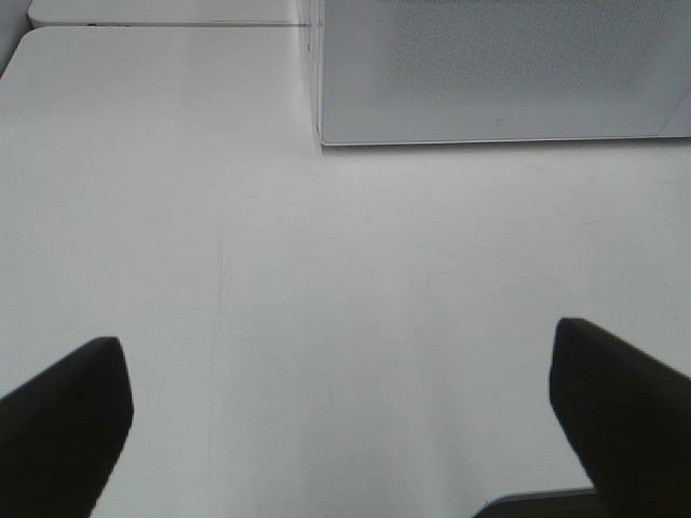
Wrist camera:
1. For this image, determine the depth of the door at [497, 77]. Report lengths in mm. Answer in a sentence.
Looking through the camera, the door at [497, 77] is about 479 millimeters away.
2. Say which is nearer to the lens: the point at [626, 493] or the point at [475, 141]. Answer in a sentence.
Of the point at [626, 493] and the point at [475, 141], the shallower in depth is the point at [626, 493].
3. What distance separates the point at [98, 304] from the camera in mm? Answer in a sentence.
From where the picture was taken, the point at [98, 304] is about 416 millimeters away.
